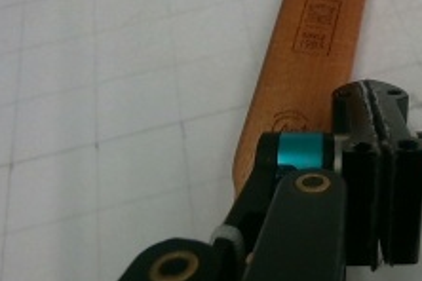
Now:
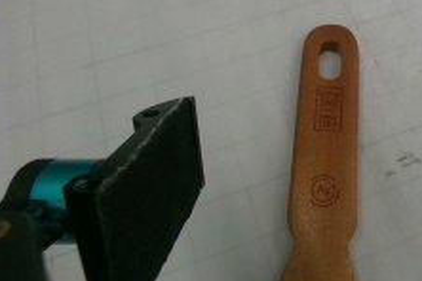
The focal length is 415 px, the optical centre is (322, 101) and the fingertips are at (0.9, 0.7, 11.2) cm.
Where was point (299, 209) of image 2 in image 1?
[250, 153]
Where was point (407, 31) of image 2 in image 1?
out of view
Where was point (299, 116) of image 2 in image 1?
[275, 33]
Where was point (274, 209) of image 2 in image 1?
[216, 153]
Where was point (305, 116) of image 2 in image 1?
[283, 33]
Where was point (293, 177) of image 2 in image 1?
[251, 110]
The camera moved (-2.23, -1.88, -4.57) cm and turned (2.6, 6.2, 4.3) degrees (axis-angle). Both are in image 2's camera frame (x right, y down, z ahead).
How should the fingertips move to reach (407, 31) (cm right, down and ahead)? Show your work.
Same point in image 1: out of view, so can't triangulate
Depth by eye ≈ 19.5 cm
Right of the camera = (x - centre x) × depth / focal length = (407 - 322) × 19.5 / 415 = 4.0 cm
Down from the camera = (y - centre y) × depth / focal length = (31 - 101) × 19.5 / 415 = -3.3 cm
From the fingertips = (right, down, depth) - fingertips = (4.0, -3.3, 19.5) - (0.9, 0.7, 11.2) = (3.1, -4.0, 8.3) cm
Is that point where the fingertips would close? no
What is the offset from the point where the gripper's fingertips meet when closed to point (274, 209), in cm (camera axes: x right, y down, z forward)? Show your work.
Same point in image 1: (216, 153)
Lens distortion: small
Without the rotation = (216, 153) rotated by (-2.6, -6.2, -4.3) degrees = (171, 184)
Disparity in x = 171 - 274 = -103 px
Pixels from centre = 171 - 322 = -151 px
Depth = (focal length × move right - pixels from centre × move ahead) / disparity = (415 × (-2.23) - (-151) × (-4.57)) / (-103) = (-925.45 - 690.07) / (-103) = -1615.52 / (-103) = 15.7 cm
Right of the camera = (x - centre x) × depth / focal length = (274 - 322) × 15.7 / 415 = -1.8 cm
Down from the camera = (y - centre y) × depth / focal length = (209 - 101) × 15.7 / 415 = 4.1 cm
From the fingertips = (right, down, depth) - fingertips = (-1.8, 4.1, 15.7) - (0.9, 0.7, 11.2) = (-2.7, 3.4, 4.5) cm
Is that point where the fingertips would close? no
